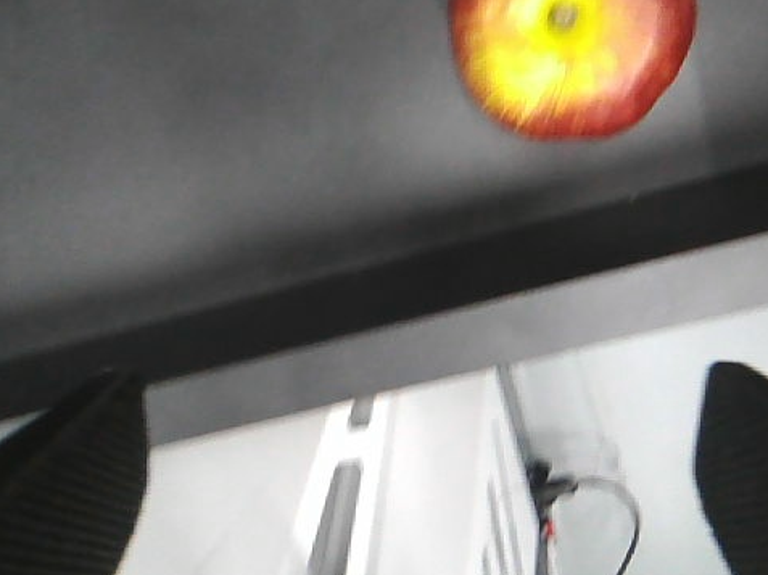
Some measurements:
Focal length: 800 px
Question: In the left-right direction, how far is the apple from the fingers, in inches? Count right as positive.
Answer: +1.6

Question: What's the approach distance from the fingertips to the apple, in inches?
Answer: 4.5

